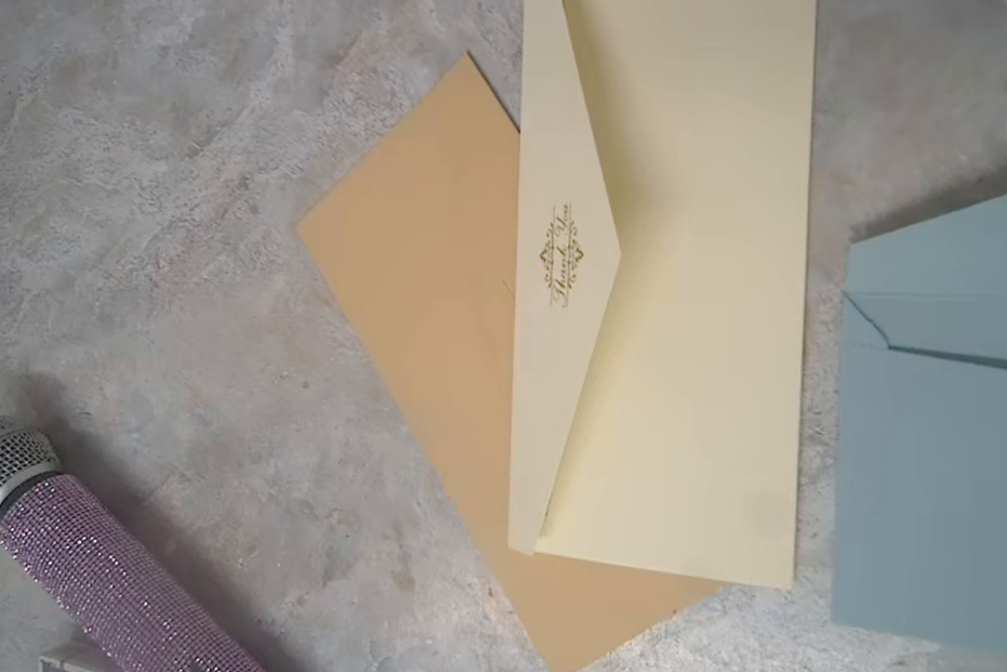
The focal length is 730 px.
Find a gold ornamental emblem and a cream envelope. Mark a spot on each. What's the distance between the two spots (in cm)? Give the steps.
Gold ornamental emblem: pixel (562, 244), depth ≈ 29.5 cm
Cream envelope: pixel (664, 175), depth ≈ 28.2 cm
Offset in the image plane ≈ 4.6 cm
Depth offset = 29.5 − 28.2 = 1.3 cm
Straight-line distance = √(offset in the image plane² + depth offset²) = √(4.6² + 1.3²) = 4.8 cm
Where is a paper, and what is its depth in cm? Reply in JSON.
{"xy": [411, 229], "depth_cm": 32.2}
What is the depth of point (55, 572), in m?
0.346
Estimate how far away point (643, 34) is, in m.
0.283
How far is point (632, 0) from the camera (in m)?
0.285
